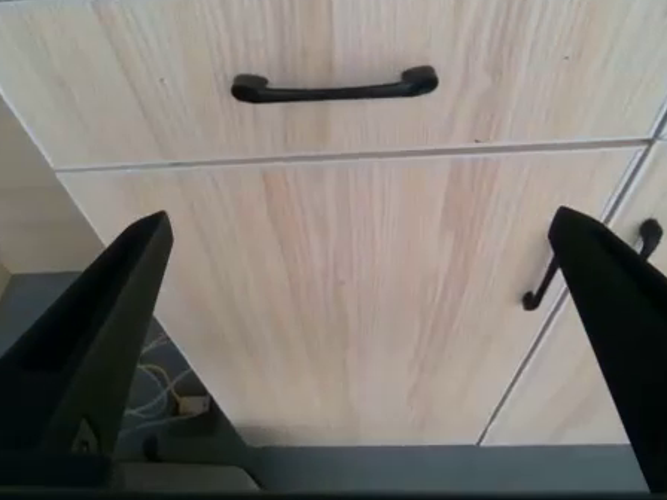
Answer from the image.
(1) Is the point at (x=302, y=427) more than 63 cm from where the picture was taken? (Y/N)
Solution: Y
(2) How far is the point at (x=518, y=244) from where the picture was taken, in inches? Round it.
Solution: It's about 18 in away.
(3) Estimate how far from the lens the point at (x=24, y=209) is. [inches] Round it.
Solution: The depth is 44 in.
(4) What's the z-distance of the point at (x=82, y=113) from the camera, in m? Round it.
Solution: Somewhere near 0.31 m.
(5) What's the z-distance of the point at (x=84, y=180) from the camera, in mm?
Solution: Roughly 361 mm.
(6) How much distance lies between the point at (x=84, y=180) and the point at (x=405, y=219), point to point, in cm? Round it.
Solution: They're about 26 cm apart.
